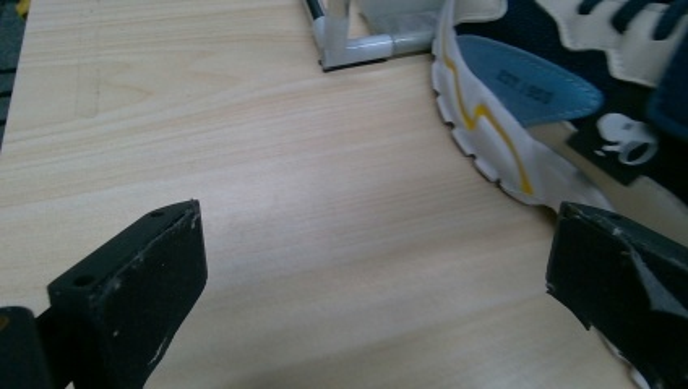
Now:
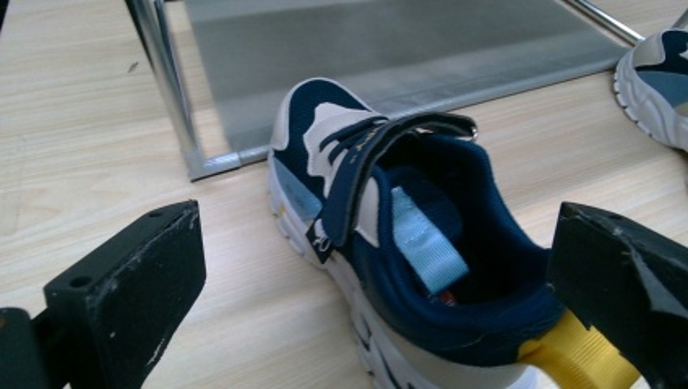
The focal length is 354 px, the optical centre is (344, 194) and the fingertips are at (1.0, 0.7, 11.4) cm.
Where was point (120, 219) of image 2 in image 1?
[234, 111]
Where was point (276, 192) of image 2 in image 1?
[469, 87]
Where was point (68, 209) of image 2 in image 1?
[163, 92]
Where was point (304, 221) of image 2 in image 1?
[531, 126]
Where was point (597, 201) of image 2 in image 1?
out of view
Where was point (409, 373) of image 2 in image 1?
out of view
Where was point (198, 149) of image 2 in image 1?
[347, 21]
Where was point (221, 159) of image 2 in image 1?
[369, 43]
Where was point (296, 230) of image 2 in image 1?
[503, 143]
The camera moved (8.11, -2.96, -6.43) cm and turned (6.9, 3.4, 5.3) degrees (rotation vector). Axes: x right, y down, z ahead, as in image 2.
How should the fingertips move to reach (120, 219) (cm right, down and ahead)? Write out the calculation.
Match in image 1: (234, 111)
Lens distortion: small
Corrected for the turn = (234, 111) rotated by (-6.9, -3.4, -5.3) degrees = (208, 165)
Parallax in x = 208 − 120 = 88 px
Pixels from centre = 208 − 344 = -136 px
Depth = (focal length × move right − pixels from centre × move ahead) ÷ parallax = (354 × 8.11 − (-136) × (-6.43)) ÷ 88 = (2870.94 − 874.48) ÷ 88 = 1996.46 ÷ 88 = 22.7 cm
Right of the camera = (x − centre x) × depth ÷ focal length = (120 − 344) × 22.7 ÷ 354 = -14.4 cm
Down from the camera = (y − centre y) × depth ÷ focal length = (219 − 194) × 22.7 ÷ 354 = 1.6 cm
From the fingertips = (right, down, depth) − fingertips = (-14.4, 1.6, 22.7) − (1.0, 0.7, 11.4) = (-15.4, 0.9, 11.3) cm
Would the fingertips close on that exact spot? no
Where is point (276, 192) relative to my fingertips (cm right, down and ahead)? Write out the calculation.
Match in image 1: (469, 87)
Lens distortion: small
Corrected for the turn = (469, 87) rotated by (-6.9, -3.4, -5.3) degrees = (435, 124)
Parallax in x = 435 − 276 = 159 px
Pixels from centre = 435 − 344 = 91 px
Depth = (focal length × move right − pixels from centre × move ahead) ÷ parallax = (354 × 8.11 − 91 × (-6.43)) ÷ 159 = (2870.94 − (-585.13)) ÷ 159 = 3456.07 ÷ 159 = 21.7 cm
Right of the camera = (x − centre x) × depth ÷ focal length = (276 − 344) × 21.7 ÷ 354 = -4.2 cm
Down from the camera = (y − centre y) × depth ÷ focal length = (192 − 194) × 21.7 ÷ 354 = -0.1 cm
From the fingertips = (right, down, depth) − fingertips = (-4.2, -0.1, 21.7) − (1.0, 0.7, 11.4) = (-5.2, -0.8, 10.3) cm
Would the fingertips close on that exact spot? no
